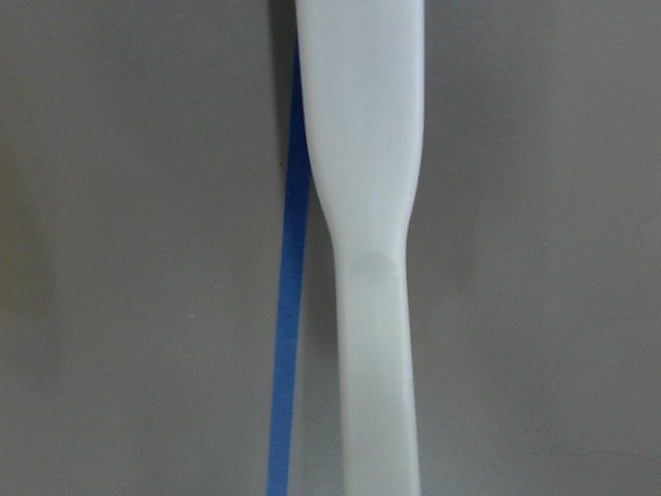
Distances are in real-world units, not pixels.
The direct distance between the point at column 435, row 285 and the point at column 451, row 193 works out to 4.2 cm.
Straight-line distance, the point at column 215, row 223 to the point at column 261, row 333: 5.4 cm.
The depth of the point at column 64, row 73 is 19.3 cm.
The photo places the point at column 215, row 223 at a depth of 20.7 cm.
